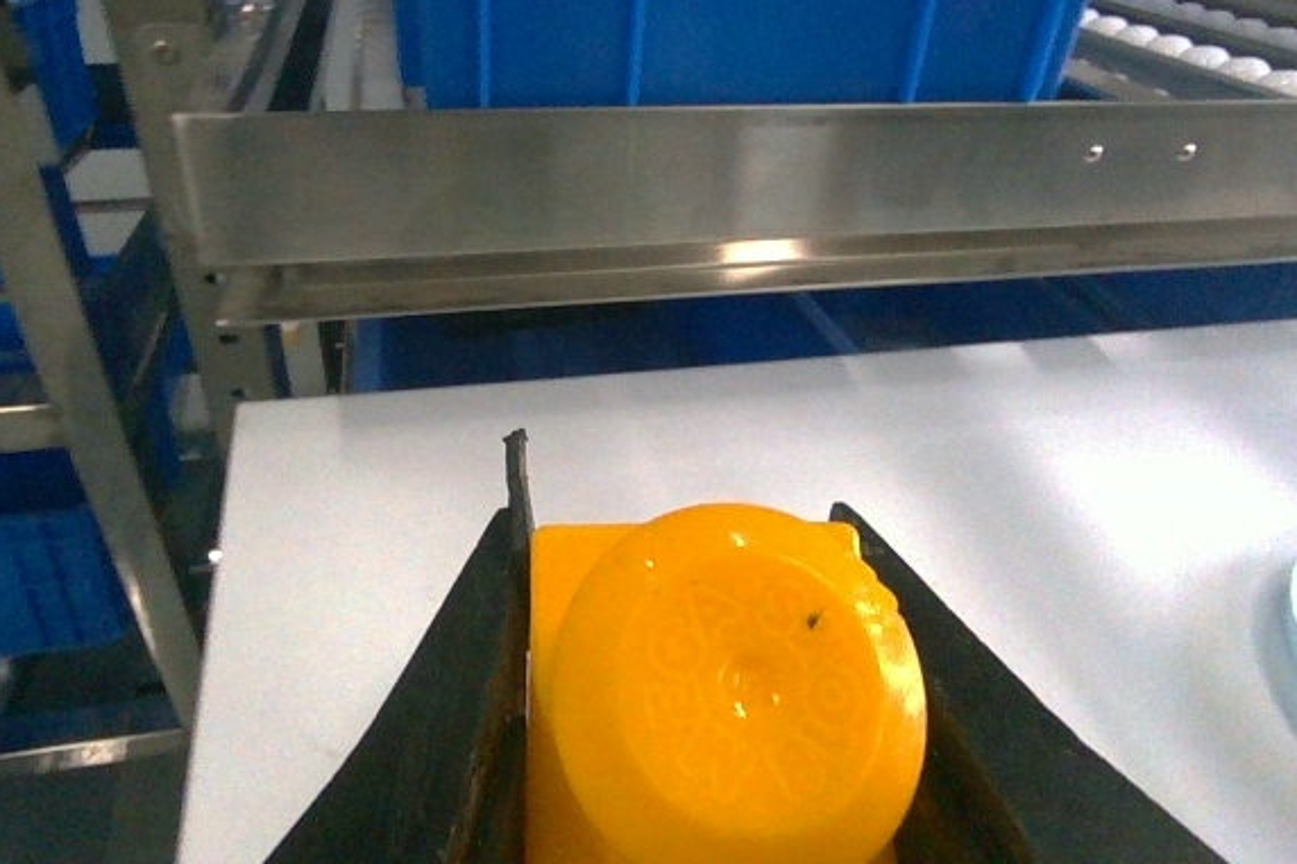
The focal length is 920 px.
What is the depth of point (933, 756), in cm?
7.0
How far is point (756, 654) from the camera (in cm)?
6.6
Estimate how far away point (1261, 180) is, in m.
0.502
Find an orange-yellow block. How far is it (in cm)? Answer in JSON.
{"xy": [719, 695], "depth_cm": 6.5}
